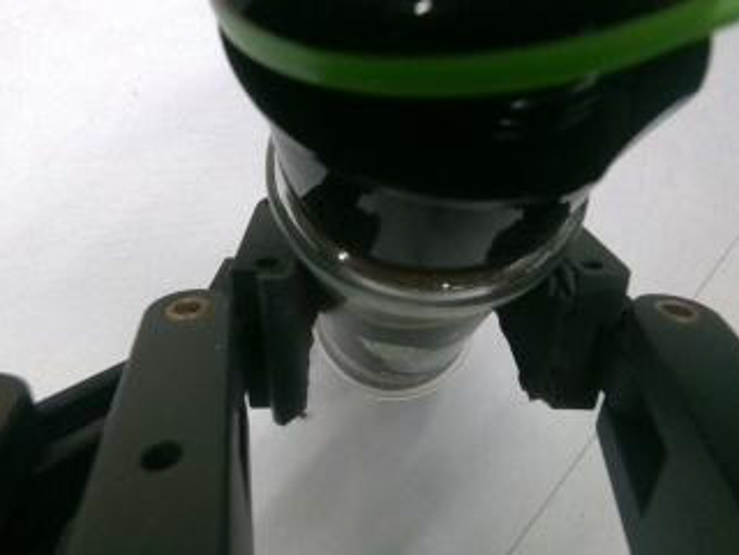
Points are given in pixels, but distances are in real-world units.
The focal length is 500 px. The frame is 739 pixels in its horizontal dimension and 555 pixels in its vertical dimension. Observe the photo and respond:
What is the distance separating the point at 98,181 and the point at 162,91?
0.137ft

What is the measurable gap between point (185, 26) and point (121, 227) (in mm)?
87

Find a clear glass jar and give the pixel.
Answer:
(426, 248)

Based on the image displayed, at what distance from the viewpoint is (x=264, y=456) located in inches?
5.63

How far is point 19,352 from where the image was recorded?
148 millimetres

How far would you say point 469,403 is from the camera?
152 mm

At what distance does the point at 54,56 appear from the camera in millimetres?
184

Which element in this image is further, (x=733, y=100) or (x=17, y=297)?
(x=733, y=100)

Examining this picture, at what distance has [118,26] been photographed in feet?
0.63

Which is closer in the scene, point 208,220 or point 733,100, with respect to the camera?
point 208,220

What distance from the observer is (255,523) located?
0.14 meters

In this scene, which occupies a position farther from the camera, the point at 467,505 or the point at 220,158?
the point at 220,158

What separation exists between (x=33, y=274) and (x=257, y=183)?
7.5 cm

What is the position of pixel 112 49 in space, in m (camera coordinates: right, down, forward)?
(-0.097, -0.085, 0.187)

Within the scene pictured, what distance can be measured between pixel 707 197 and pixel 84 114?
0.23 meters

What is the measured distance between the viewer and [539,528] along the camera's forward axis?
0.14m

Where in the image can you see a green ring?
[483, 63]

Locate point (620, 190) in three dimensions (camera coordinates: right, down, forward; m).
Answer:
(0.091, -0.032, 0.181)

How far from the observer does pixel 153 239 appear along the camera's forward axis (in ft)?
0.54
